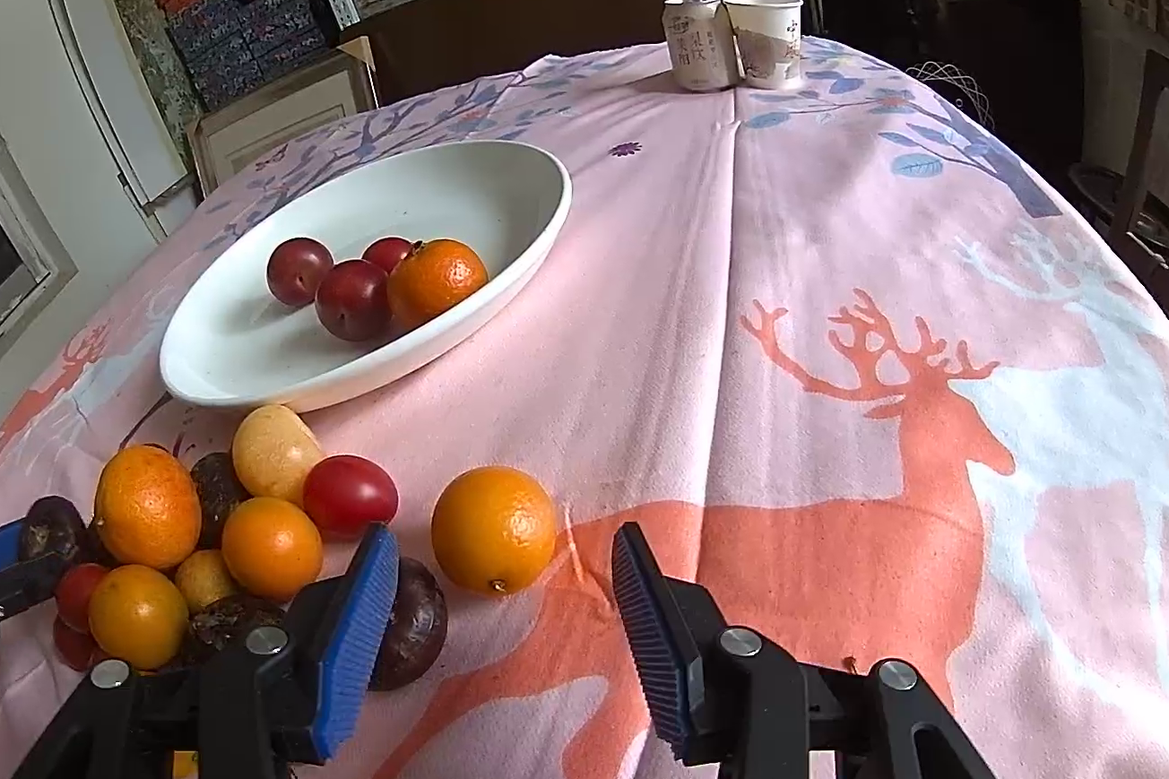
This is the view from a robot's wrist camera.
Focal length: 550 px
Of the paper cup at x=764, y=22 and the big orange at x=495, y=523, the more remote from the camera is the paper cup.
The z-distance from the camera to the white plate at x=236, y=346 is 12 inches.
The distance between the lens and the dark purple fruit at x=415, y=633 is 6 inches.
